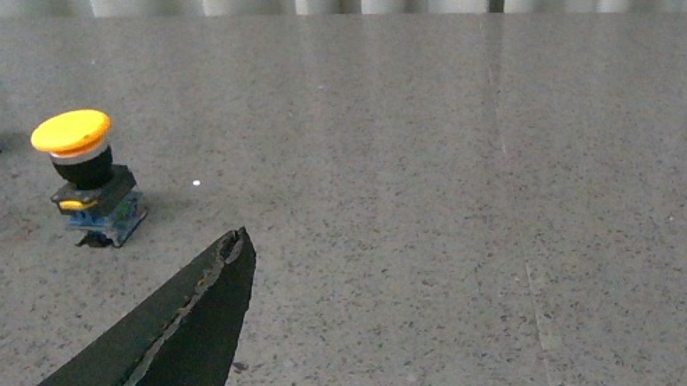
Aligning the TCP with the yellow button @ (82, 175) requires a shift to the left.
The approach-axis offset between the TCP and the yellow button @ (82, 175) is 17.4 cm.
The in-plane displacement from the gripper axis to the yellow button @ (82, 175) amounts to 19.4 cm left and 11.2 cm down.
